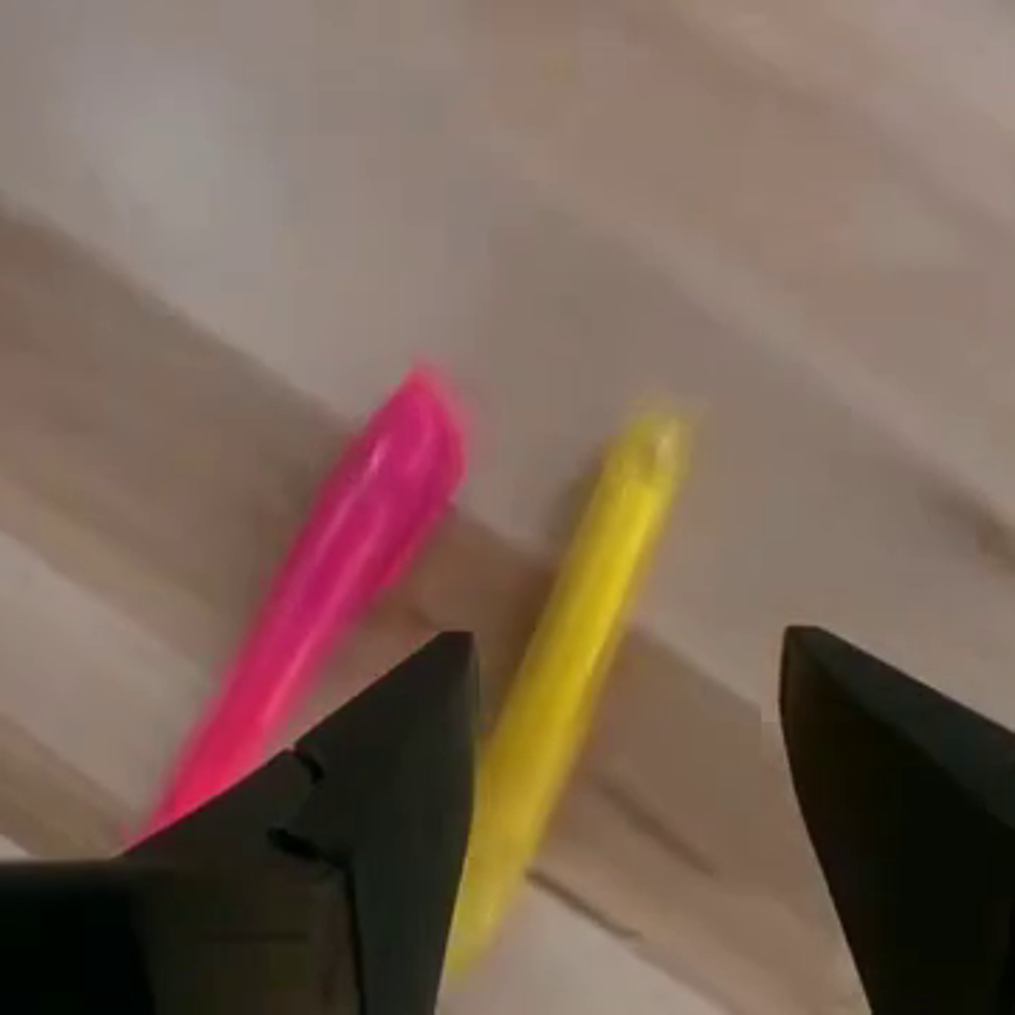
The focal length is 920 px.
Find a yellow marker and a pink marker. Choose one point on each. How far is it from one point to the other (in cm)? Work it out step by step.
Yellow marker: pixel (545, 720), depth: about 13.2 cm
Pink marker: pixel (387, 491), depth: about 13.1 cm
Difference in the image plane: about 4.0 cm
Depth difference = 13.2 - 13.1 = 0.1 cm
Total distance = sqrt(difference in the image plane^2 + depth difference^2) = sqrt(4.0^2 + 0.1^2) = 4.0 cm
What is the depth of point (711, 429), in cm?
13.2
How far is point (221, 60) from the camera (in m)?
0.128
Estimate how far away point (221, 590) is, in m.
0.140
